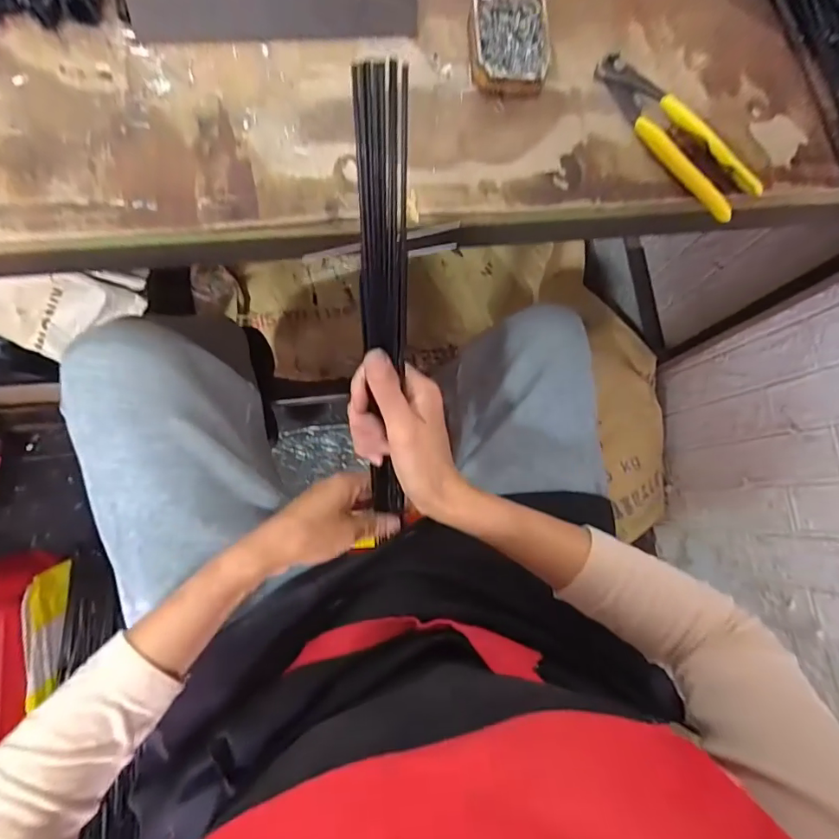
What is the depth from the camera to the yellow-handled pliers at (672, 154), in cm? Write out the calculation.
Edge pixels: (597, 64), (732, 208)
True size parallel to the image plane ~ 16.0 cm
Apparent size = sqrt((732 - 597)**2 + (208 - 64)**2) = 197 px
Focal length ~ 490 px
Distance = focal length * true size / apparent size = 490 * 16.0 / 197 = 39.8 cm
